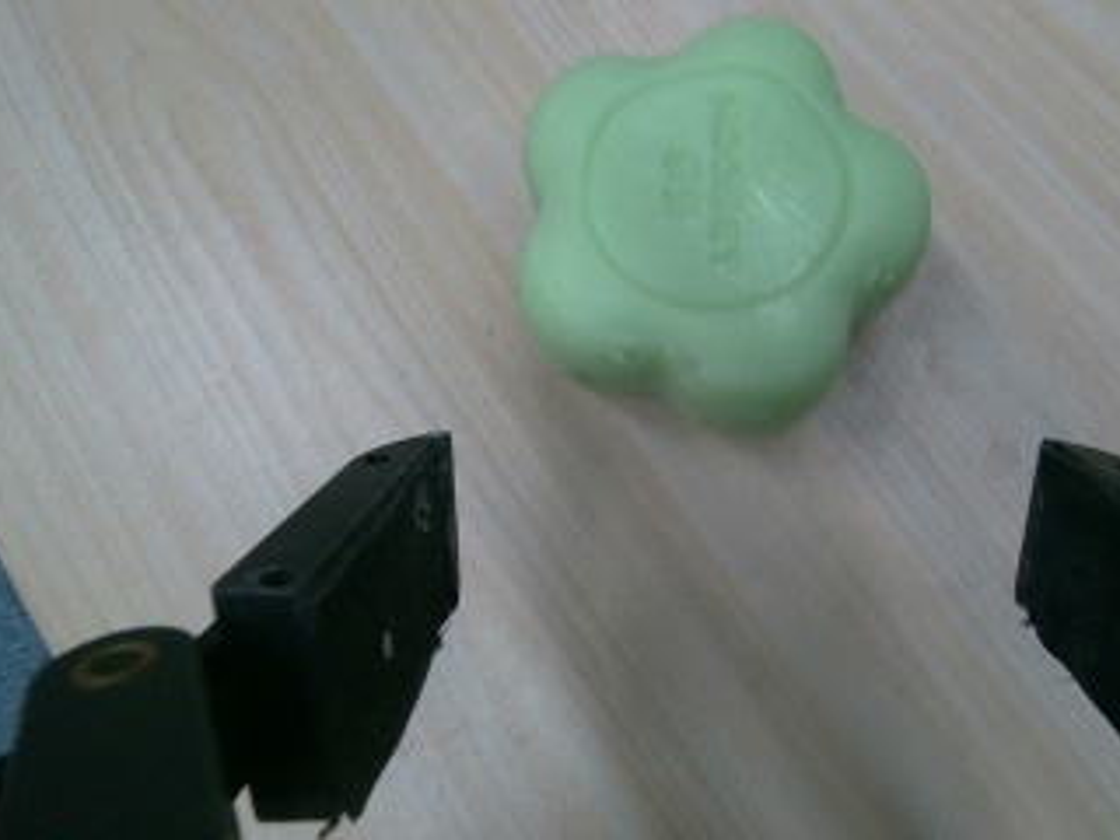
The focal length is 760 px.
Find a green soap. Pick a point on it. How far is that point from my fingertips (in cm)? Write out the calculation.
Where the fingertips would meet: at (724, 463), depth ≈ 11.2 cm
Green soap: at (729, 236), depth ≈ 10.7 cm
Forward = object depth − fingertip depth = 10.7 − 11.2 = -0.5 cm
Right of the fingertips ≈ 0.0 cm
Down from the fingertips ≈ -3.2 cm
Straight-line distance = √(forward² + right² + down²) = √((-0.5)² + 0.0² + (-3.2)²) = 3.2 cm
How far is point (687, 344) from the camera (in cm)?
10.7
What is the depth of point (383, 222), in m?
0.148
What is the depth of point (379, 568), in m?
0.073
